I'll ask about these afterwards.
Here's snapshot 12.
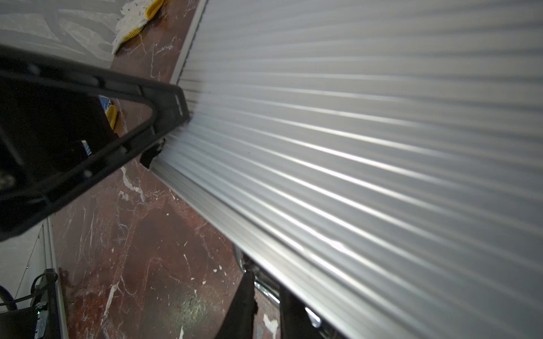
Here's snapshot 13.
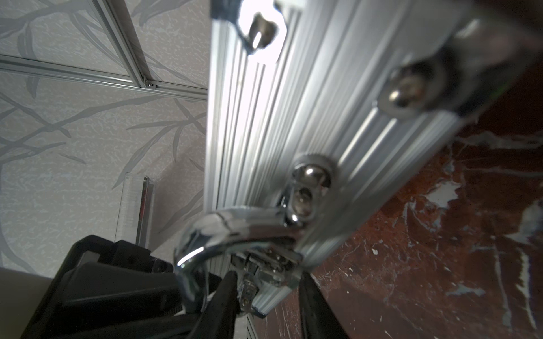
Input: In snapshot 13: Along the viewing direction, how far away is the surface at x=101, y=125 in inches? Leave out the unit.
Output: 24
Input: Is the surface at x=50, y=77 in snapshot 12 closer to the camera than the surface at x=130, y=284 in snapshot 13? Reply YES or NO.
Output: YES
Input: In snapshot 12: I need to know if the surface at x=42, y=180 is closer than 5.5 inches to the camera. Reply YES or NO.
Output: YES
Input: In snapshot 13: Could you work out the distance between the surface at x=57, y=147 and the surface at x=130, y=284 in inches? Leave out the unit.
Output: 29
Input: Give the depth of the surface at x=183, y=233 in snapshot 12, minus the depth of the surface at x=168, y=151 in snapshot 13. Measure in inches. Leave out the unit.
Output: -20
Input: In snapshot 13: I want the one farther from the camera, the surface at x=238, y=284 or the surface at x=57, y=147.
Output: surface at x=57, y=147
